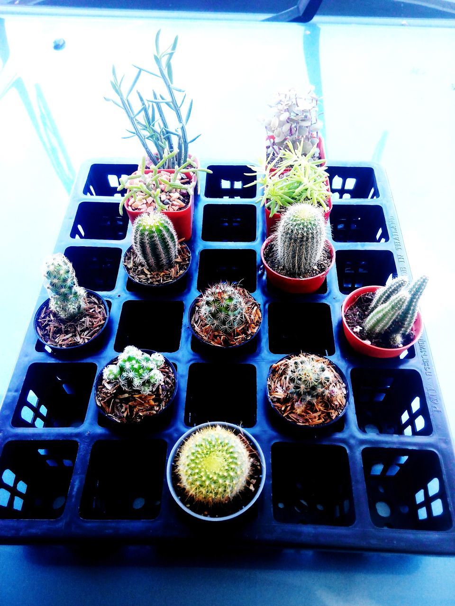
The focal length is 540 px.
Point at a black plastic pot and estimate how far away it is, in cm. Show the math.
Location: (171, 471)
Endpoints: (175, 499), (257, 443)
Size in the image = √((257 - 175)² + (499 - 443)²) = 99 px
True size ≈ 6.0 cm
Distance = focal length × true size / size in the image = 540 × 6.0 / 99 = 32.7 cm
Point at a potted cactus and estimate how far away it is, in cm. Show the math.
Location: (215, 472)
Endpoints: (179, 504), (253, 438)
Size in the image = √((253 - 179)² + (504 - 438)²) = 99 px
True size ≈ 5.7 cm
Distance = focal length × true size / size in the image = 540 × 5.7 / 99 = 31.1 cm
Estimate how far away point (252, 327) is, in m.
0.384
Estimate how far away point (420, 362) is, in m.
0.381
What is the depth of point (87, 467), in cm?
34.6
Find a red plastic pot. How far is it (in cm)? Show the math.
Location: (366, 346)
Endpoints: (341, 305), (403, 352)
Size in the image = √((403 - 341)² + (352 - 305)²) = 78 px
True size ≈ 5.4 cm
Distance = focal length × true size / size in the image = 540 × 5.4 / 78 = 37.4 cm
